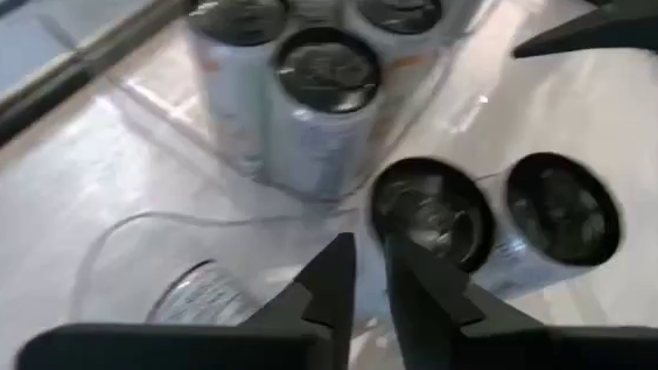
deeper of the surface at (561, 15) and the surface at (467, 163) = surface at (561, 15)
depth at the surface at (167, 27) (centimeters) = 37
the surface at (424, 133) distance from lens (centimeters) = 35
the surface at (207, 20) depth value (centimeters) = 18
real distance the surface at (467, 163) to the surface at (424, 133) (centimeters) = 5
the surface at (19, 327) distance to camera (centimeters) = 25
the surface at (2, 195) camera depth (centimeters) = 29
